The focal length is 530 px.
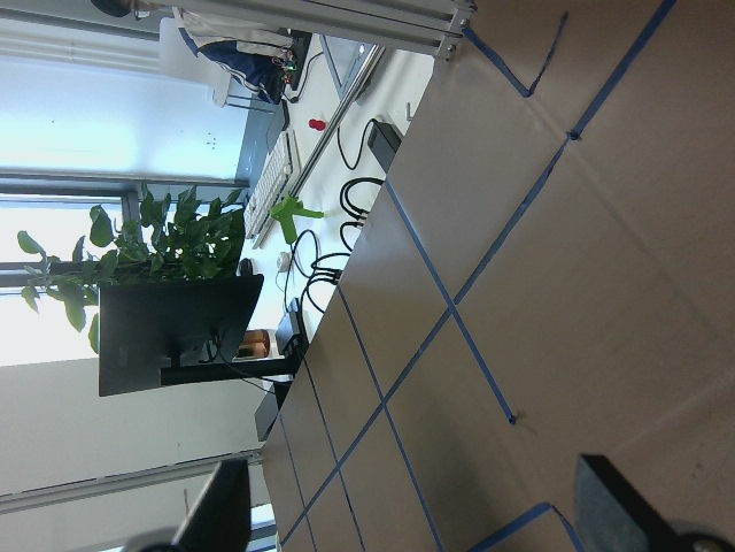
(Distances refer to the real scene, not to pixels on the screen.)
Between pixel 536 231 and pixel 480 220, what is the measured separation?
0.086 meters

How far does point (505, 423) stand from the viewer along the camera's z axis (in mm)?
579

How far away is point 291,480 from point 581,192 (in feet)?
3.254

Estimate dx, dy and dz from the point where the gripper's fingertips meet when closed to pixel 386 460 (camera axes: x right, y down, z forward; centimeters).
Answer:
(1.4, 22.5, 65.9)

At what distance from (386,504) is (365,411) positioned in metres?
0.144

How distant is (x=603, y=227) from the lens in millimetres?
460

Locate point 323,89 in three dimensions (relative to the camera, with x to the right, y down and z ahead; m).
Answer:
(-0.100, -0.399, 1.141)

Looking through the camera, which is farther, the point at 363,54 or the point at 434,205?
the point at 363,54

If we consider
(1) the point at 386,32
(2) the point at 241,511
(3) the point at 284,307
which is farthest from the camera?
(3) the point at 284,307

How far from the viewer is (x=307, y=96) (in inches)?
48.28

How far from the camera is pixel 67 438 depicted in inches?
89.84

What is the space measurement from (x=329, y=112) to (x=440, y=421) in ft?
2.300

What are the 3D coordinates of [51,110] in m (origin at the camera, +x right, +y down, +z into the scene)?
(-1.995, -1.032, 3.328)

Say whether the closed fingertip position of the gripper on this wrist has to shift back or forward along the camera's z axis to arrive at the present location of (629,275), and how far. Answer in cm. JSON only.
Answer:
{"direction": "forward", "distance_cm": 28.0}

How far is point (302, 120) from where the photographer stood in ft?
4.110

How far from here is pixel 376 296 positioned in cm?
82.9

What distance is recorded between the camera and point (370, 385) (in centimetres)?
85.7

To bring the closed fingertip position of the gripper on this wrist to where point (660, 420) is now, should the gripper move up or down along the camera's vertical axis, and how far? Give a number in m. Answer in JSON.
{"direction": "down", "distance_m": 0.056}

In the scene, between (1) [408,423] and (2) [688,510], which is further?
(1) [408,423]

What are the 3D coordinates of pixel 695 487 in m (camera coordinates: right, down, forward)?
(0.244, 0.158, 0.398)

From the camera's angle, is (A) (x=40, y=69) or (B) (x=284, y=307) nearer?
(B) (x=284, y=307)

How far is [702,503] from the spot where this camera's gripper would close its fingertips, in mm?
350

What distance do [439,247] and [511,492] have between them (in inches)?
11.59

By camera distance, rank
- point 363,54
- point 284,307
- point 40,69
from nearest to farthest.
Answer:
point 363,54 < point 284,307 < point 40,69

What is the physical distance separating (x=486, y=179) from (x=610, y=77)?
0.565 feet

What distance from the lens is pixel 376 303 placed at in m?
0.830

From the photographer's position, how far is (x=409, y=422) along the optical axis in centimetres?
75.7
